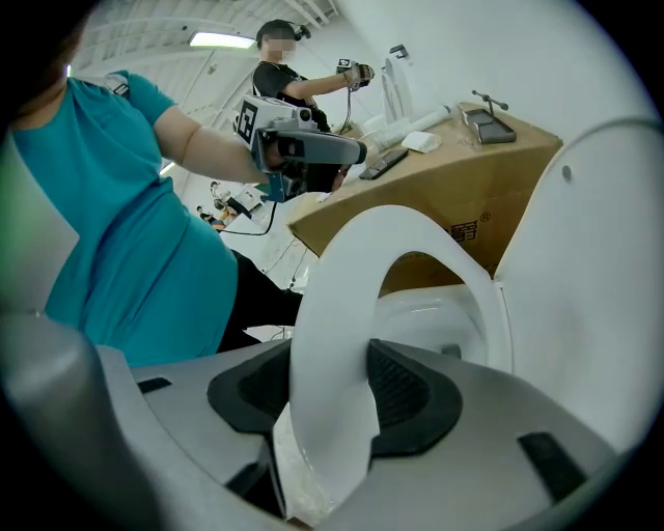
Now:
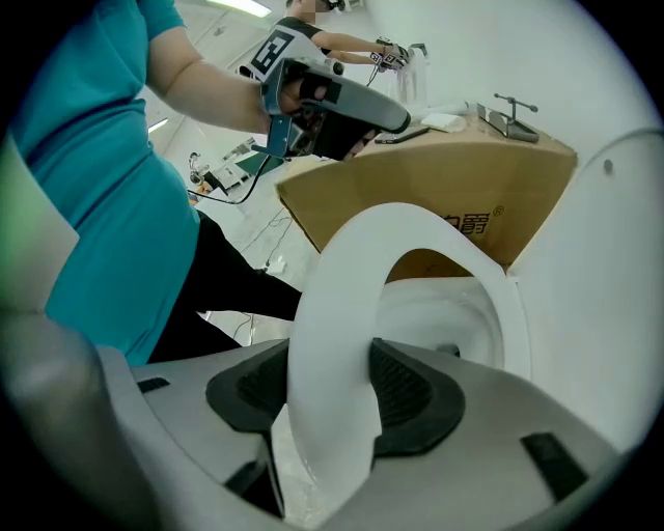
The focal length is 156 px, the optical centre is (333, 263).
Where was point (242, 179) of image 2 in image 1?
[262, 200]
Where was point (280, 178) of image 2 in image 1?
[290, 220]
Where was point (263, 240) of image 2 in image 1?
[287, 256]
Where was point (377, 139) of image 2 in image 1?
[360, 175]
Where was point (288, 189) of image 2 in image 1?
[299, 228]
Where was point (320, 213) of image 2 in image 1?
[326, 241]
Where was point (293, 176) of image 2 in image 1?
[301, 218]
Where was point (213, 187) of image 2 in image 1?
[237, 211]
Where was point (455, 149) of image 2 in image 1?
[425, 176]
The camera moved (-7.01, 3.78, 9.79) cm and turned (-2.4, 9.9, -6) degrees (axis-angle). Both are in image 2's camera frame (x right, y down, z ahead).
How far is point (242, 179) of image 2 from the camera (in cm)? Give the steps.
Same point in image 1: (262, 200)
Lens distortion: too large to triangulate
Depth ≈ 373.2 cm
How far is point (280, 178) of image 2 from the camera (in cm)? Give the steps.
Same point in image 1: (290, 220)
Lens distortion: too large to triangulate
Depth ≈ 36.9 cm
